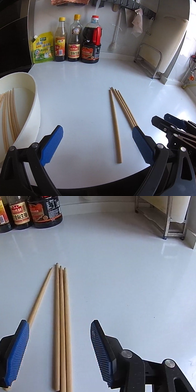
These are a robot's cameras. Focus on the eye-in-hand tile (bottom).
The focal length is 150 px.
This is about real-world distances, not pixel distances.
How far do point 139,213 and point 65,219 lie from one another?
0.934ft

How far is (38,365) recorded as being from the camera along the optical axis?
170 millimetres

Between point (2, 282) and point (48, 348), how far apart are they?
0.183 m

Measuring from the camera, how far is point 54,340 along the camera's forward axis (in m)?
0.197

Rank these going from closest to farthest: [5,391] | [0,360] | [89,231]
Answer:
[0,360] < [5,391] < [89,231]

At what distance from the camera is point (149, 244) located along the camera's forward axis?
0.361 metres

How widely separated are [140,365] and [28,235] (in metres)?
0.465

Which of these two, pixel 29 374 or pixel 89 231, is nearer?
pixel 29 374

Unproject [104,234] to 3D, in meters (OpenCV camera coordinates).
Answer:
(0.022, -0.159, 0.389)

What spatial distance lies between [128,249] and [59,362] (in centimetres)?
28.2

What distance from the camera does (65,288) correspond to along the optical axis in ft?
0.836

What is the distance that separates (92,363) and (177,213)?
377 mm

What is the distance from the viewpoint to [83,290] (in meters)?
0.258

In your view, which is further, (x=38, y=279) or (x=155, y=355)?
(x=38, y=279)

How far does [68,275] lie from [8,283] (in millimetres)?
126

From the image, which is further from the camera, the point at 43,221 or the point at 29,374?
the point at 43,221

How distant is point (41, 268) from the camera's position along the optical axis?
0.296 metres

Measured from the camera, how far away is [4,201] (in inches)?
14.39

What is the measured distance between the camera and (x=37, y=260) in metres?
0.315

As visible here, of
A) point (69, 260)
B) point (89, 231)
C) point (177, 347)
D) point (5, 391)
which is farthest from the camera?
point (89, 231)

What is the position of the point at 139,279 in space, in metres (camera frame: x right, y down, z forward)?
(0.079, -0.025, 0.277)

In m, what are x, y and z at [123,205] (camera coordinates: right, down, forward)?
(0.114, -0.327, 0.499)

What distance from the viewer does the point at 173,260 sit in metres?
0.322
